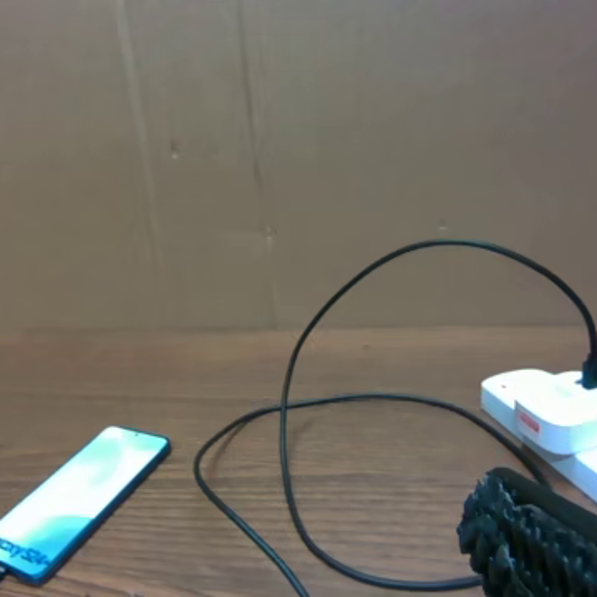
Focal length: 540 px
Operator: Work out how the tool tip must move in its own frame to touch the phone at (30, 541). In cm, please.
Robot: left 13.5 cm, down 24.5 cm, forward 20.0 cm
